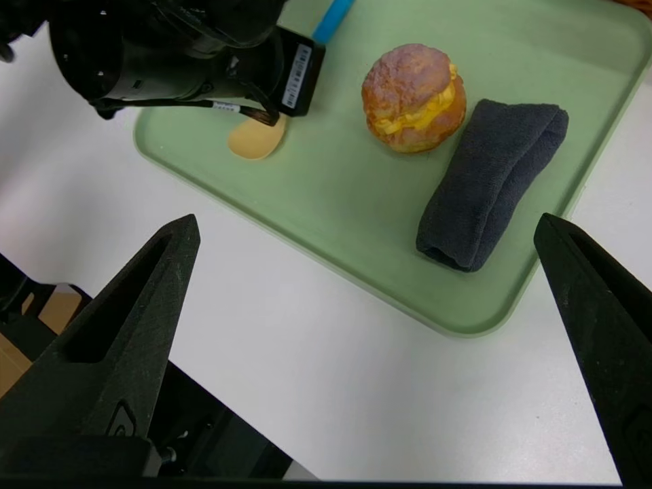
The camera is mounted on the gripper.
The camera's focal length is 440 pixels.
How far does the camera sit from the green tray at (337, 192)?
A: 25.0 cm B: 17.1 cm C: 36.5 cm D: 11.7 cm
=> C
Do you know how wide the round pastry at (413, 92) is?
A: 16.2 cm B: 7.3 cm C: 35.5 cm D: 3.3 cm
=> B
